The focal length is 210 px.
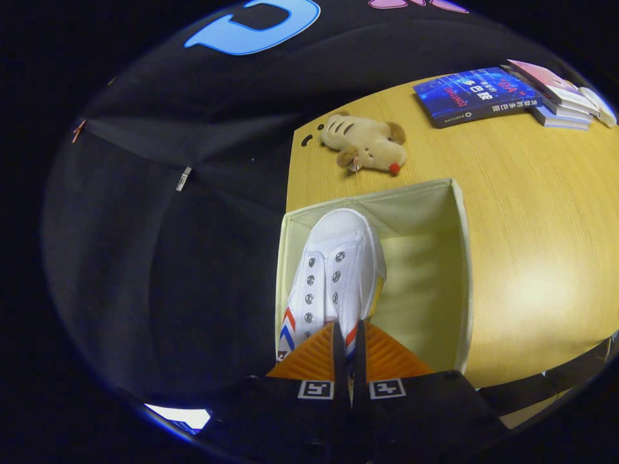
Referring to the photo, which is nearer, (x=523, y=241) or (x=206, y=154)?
(x=523, y=241)

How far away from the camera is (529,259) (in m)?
0.174

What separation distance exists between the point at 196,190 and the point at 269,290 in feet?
1.810

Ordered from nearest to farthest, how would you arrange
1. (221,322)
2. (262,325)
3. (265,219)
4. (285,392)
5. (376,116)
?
(285,392), (376,116), (221,322), (262,325), (265,219)

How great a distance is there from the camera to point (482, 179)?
9.94 inches

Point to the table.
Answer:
(532, 193)

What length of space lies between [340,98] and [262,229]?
66.1 centimetres

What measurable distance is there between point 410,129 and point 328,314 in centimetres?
44.9

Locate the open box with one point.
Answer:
[458, 258]

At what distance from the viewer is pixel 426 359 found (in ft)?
0.774

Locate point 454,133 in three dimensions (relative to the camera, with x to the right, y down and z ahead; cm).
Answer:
(26.8, -23.0, 30.0)

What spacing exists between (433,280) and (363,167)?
0.988 feet

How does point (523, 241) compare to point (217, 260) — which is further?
point (217, 260)

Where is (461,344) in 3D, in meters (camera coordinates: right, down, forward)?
(0.111, 0.100, 0.107)

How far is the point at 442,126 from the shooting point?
313mm

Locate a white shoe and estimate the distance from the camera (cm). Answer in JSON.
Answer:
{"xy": [333, 270], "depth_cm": 15.6}

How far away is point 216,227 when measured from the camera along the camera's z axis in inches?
30.47

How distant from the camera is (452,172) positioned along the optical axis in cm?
29.4

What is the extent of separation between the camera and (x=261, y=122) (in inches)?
26.34

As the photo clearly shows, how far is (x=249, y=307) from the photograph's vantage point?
76.0cm
